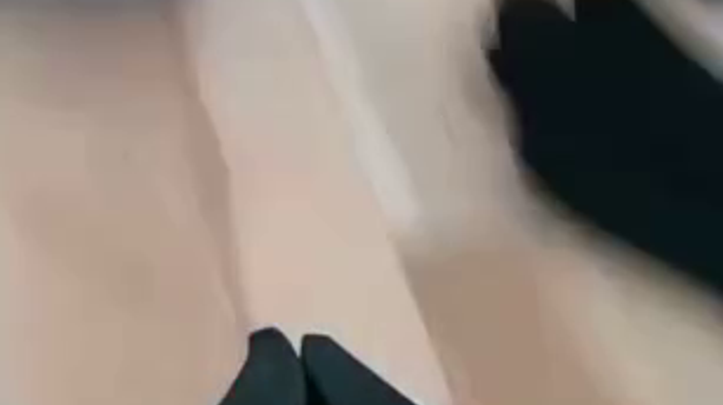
[request] Of the two, the spot at (714, 27) and the spot at (121, 55), which one is farther back? Return JSON.
[reply] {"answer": "spot at (714, 27)"}
[request] Tell me how far into the scene the spot at (450, 140) sits, measured from the camera. Report lengths in centimeters. Return JSON.
[reply] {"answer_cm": 22.4}
[request] how far the spot at (370, 394) from the spot at (121, 55)
Report lengths in centimeters. Return JSON.
[reply] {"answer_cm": 15.2}
[request] Which one is more in the foreground, the spot at (641, 50) or the spot at (340, 187)? Return JSON.
[reply] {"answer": "spot at (340, 187)"}
[request] Which of these two is further from the camera: the spot at (370, 394), the spot at (239, 137)? Return JSON.
[reply] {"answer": "spot at (239, 137)"}
[request] distance the spot at (239, 137) and the spot at (641, 50)
Report lengths in centimeters. Return JSON.
[reply] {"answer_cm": 15.5}
[request] Straight-line distance, the spot at (340, 187) to the spot at (714, 27)? Report lengths in centimeters. Return JSON.
[reply] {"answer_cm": 18.5}
